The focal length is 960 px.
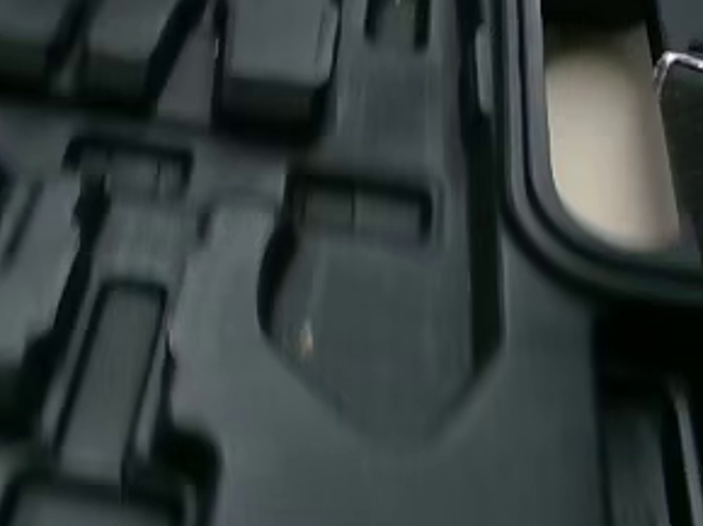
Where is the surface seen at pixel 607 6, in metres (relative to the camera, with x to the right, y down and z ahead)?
(0.062, -0.063, 0.233)

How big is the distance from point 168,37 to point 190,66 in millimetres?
10

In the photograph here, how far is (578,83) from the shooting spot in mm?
228

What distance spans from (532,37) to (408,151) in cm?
3.5

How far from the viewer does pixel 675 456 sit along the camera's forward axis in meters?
0.17

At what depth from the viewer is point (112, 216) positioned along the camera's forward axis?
0.18 meters

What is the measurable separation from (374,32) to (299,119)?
1.78 inches

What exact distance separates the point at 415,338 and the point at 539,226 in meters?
0.03

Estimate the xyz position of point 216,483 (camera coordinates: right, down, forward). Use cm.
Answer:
(-2.0, 3.2, 14.4)

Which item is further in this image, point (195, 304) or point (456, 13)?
point (456, 13)

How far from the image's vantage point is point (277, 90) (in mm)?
190

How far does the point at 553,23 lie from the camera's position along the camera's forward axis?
0.24 meters

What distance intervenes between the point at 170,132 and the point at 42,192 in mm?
36

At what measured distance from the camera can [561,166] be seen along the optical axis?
21.1 cm

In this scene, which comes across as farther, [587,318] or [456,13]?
[456,13]

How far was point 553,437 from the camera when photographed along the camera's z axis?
0.516ft

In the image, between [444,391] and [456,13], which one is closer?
[444,391]

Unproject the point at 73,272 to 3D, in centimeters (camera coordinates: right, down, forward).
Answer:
(-4.8, 0.2, 16.1)

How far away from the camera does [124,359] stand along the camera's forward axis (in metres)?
0.17

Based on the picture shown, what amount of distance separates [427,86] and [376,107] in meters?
0.01

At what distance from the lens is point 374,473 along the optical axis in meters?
0.15
